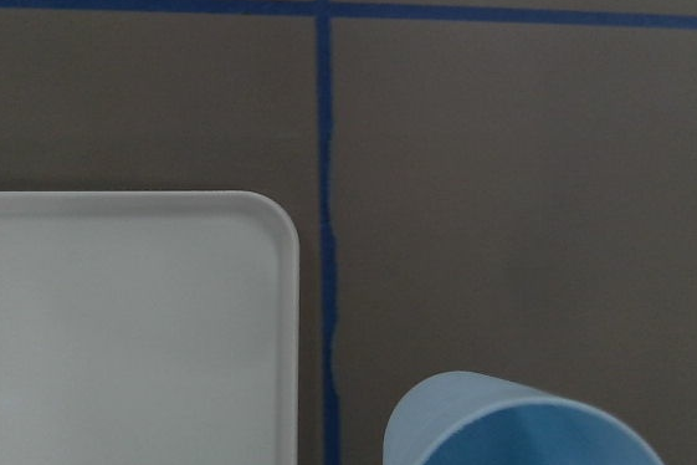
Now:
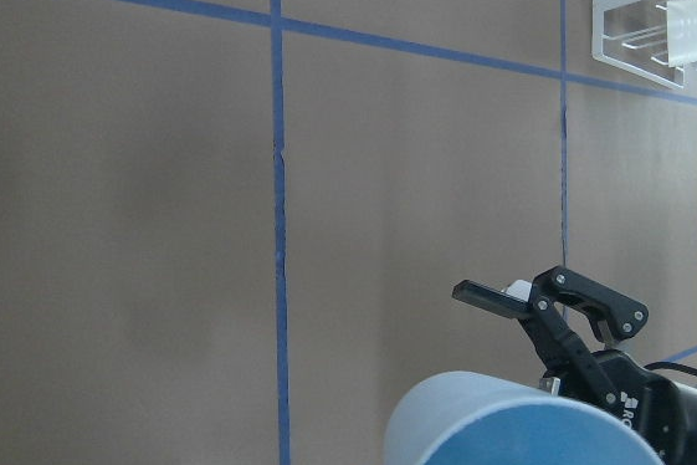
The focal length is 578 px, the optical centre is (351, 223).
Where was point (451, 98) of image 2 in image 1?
out of view
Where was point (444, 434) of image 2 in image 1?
moved
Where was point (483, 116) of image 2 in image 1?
out of view
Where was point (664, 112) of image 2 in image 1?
out of view
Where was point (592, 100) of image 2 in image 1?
out of view
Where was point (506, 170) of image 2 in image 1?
out of view
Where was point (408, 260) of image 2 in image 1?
out of view
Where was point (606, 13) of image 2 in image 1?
out of view
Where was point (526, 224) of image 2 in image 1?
out of view
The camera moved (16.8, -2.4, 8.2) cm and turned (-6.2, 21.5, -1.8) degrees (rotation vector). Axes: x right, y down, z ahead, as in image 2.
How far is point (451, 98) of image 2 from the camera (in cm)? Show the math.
Match in image 1: out of view, so can't triangulate
Estimated depth ≈ 57.8 cm
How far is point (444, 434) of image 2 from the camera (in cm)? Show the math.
Match in image 1: it moved, so can't triangulate
Estimated depth ≈ 17.1 cm
